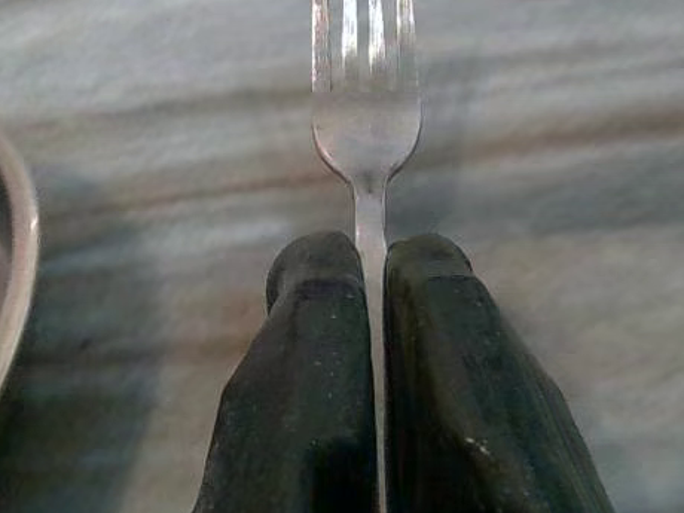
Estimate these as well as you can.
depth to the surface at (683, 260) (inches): 4
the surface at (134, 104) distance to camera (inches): 6
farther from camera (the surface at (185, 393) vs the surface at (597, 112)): surface at (597, 112)
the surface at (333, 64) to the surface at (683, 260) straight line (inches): 3
